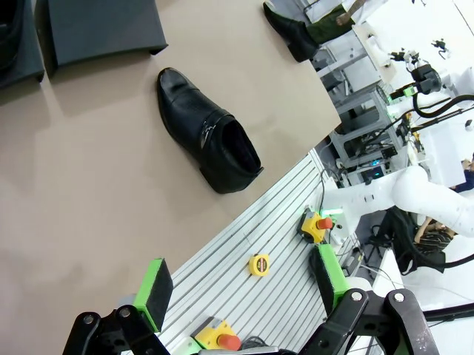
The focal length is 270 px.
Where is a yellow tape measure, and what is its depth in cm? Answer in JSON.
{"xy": [258, 263], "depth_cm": 70.3}
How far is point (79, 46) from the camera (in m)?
0.326
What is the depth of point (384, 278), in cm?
101.4
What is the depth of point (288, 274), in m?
0.794
